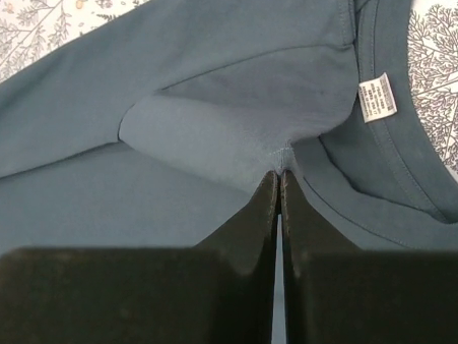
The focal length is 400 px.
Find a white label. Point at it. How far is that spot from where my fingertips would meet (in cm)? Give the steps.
Where the fingertips would meet: pixel (280, 179), depth ≈ 14.9 cm
White label: pixel (377, 102), depth ≈ 25.9 cm
Ahead = object depth - fingertip depth = 25.9 - 14.9 = 11.0 cm
Right of the fingertips ≈ 6.2 cm
Down from the fingertips ≈ -3.6 cm
Total distance = √(ahead² + right² + down²) = √(11.0² + 6.2² + (-3.6)²) = 13.1 cm
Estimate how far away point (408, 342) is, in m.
0.029
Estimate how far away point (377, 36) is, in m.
0.257
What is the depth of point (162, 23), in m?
0.323
